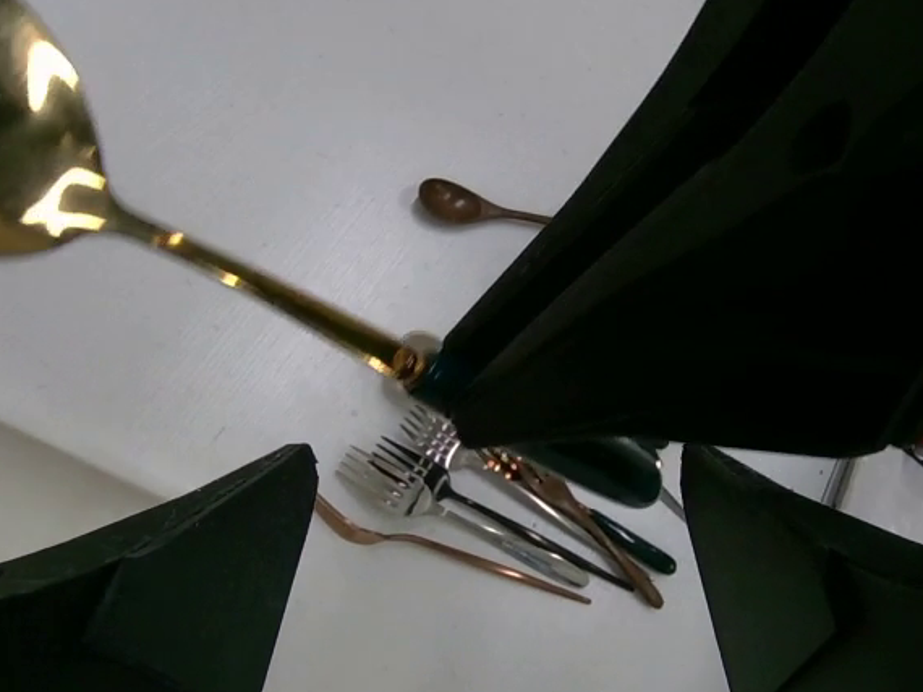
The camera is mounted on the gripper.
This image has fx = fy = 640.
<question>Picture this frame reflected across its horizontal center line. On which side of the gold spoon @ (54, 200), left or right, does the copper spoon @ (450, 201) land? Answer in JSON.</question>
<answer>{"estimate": "right"}</answer>
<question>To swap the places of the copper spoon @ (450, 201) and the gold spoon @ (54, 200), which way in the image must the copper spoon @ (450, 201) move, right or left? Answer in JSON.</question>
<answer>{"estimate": "left"}</answer>
